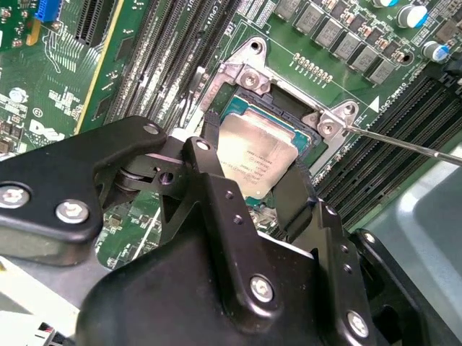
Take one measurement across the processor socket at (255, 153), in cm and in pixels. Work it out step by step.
Real size ≈ 4.2 cm
Edges: (220, 128), (283, 174)
Size in pixels = √((283 − 220)² + (174 − 128)²) = 78 px
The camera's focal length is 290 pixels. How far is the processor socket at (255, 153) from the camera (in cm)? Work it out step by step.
Depth = focal length × real size ÷ size in pixels = 290 × 4.2 ÷ 78 = 15.6 cm
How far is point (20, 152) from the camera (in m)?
0.17
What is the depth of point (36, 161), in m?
0.07
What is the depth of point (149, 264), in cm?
6.1
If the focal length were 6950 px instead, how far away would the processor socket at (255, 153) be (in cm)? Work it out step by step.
Depth = focal length × real size ÷ size in pixels = 6950 × 4.2 ÷ 78 = 374.2 cm
